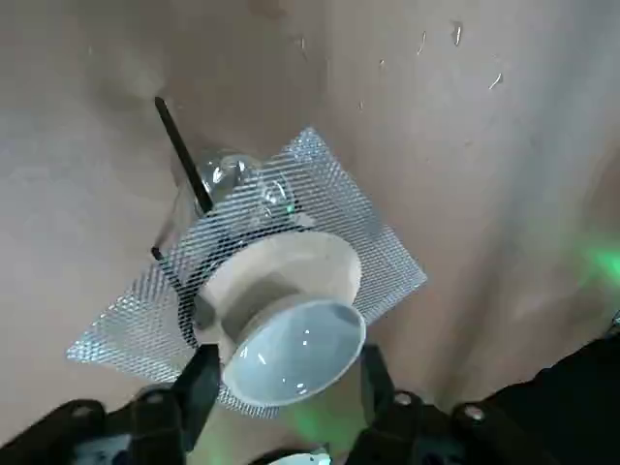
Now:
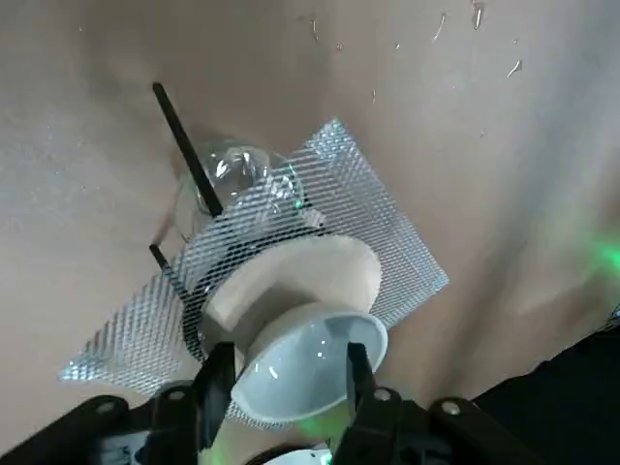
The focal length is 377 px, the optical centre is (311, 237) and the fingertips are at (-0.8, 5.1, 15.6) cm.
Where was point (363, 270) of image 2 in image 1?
[343, 265]
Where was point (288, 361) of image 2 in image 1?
[275, 348]
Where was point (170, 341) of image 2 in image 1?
[166, 328]
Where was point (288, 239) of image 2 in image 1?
[272, 234]
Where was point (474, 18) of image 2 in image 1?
[454, 35]
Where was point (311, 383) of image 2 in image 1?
[298, 369]
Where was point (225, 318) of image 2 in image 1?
[216, 306]
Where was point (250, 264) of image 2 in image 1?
[237, 256]
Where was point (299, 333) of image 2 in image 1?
[285, 322]
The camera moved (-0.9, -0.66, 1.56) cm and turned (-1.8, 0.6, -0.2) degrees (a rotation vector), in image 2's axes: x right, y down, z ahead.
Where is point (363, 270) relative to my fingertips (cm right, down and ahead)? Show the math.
Same point in image 1: (343, 265)
Lens distortion: small
With the camera's turn undone = (343, 265) rotated by (1.8, -0.6, 0.2) degrees = (339, 253)
Shift in x = 339 - 363 = -24 px
Pixels from centre = 339 - 311 = 28 px
Depth = (focal length * move right - pixels from centre * move ahead) / shift = (377 * (-0.9) - 28 * 1.56) / (-24) = (-339.3 - 43.68) / (-24) = -382.98 / (-24) = 16.0 cm
Right of the camera = (x - centre x) * depth / focal length = (363 - 311) * 16.0 / 377 = 2.2 cm
Down from the camera = (y - centre y) * depth / focal length = (270 - 237) * 16.0 / 377 = 1.4 cm
From the fingertips = (right, down, depth) - fingertips = (2.2, 1.4, 16.0) - (-0.8, 5.1, 15.6) = (3.0, -3.7, 0.4) cm
Between the fingers? no
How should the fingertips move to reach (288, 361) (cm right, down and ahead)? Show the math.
Same point in image 1: (275, 348)
Lens distortion: small
With the camera's turn undone = (275, 348) rotated by (1.8, -0.6, 0.2) degrees = (271, 335)
Shift in y = 335 - 361 = -26 px
Pixels from centre = 335 - 237 = 98 px
Depth = (focal length * move down - pixels from centre * move ahead) / shift = (377 * (-0.66) - 98 * 1.56) / (-26) = (-248.82 - 152.88) / (-26) = -401.7 / (-26) = 15.4 cm
Right of the camera = (x - centre x) * depth / focal length = (288 - 311) * 15.4 / 377 = -0.9 cm
Down from the camera = (y - centre y) * depth / focal length = (361 - 237) * 15.4 / 377 = 5.1 cm
From the fingertips = (right, down, depth) - fingertips = (-0.9, 5.1, 15.4) - (-0.8, 5.1, 15.6) = (-0.1, 0.0, -0.2) cm
Between the fingers? yes
